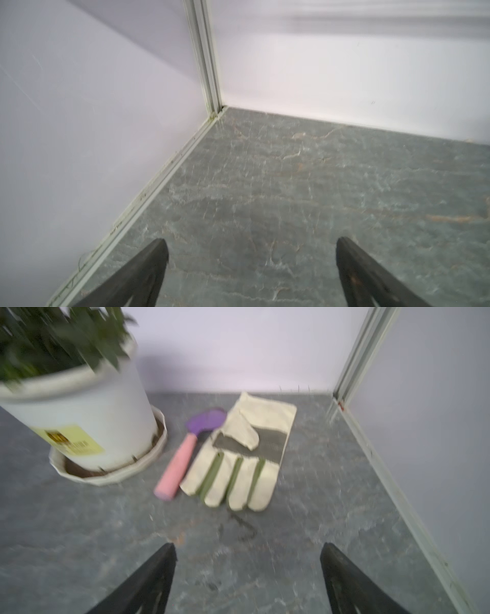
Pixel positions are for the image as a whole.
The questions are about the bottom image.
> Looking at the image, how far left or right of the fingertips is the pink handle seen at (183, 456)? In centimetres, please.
Left by 10.2 cm
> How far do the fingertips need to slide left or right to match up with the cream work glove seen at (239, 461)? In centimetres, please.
Left by 1.3 cm
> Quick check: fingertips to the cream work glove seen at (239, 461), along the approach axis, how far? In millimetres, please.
184 mm
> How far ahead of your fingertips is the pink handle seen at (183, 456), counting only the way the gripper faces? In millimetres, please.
179 mm
